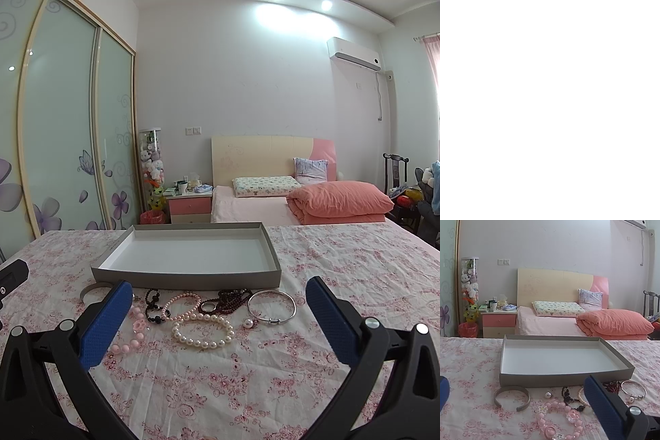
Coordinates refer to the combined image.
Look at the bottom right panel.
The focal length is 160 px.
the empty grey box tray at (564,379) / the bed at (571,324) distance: 148 cm
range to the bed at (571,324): 178 cm
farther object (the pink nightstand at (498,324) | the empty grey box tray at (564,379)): the pink nightstand
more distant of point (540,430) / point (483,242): point (483,242)
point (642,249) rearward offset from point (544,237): 46 cm
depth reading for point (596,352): 50 cm
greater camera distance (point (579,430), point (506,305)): point (506,305)
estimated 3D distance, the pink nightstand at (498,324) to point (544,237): 144 cm
